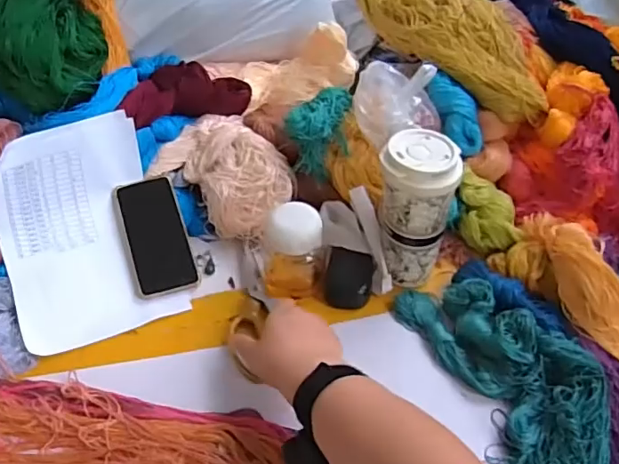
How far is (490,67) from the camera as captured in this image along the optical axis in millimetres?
754

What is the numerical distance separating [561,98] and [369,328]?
0.461 metres

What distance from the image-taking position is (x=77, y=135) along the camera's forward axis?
661 millimetres

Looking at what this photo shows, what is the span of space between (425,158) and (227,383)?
0.316 m

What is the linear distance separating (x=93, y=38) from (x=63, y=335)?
0.424 m

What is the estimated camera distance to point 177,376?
57.0cm

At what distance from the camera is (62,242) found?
663 mm

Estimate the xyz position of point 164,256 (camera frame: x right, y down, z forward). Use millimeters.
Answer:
(-182, 31, 673)

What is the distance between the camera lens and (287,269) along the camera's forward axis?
0.665m

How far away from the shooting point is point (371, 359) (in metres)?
0.603

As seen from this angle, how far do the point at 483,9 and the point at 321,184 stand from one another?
0.420 metres

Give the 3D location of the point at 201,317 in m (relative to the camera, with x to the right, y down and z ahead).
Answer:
(-0.127, 0.101, 0.637)

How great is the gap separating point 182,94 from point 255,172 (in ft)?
0.547

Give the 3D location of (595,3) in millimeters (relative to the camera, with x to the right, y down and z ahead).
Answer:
(712, -550, 1111)

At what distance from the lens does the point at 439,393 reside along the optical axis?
573mm

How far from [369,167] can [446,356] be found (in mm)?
251

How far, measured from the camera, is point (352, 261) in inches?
27.05

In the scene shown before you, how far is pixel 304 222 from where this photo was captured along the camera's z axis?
0.612 meters
